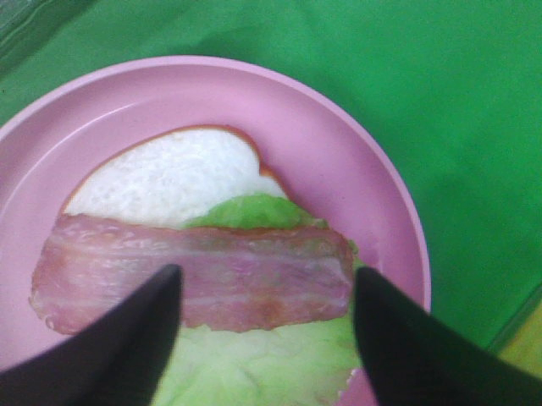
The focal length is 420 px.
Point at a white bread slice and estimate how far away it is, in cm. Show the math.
Location: (170, 178)
Edges: (64, 208), (257, 157)
Size in pixels = √((257 - 64)² + (208 - 157)²) = 200 px
Physical size ≈ 8.1 cm
Depth = focal length × physical size / size in pixels = 420 × 8.1 / 200 = 17.0 cm
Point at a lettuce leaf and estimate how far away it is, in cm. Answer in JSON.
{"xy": [255, 372], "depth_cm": 18.5}
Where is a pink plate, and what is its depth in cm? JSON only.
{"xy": [339, 144], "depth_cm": 19.0}
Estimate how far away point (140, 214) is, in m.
0.175
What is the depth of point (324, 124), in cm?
18.6
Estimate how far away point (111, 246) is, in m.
0.169
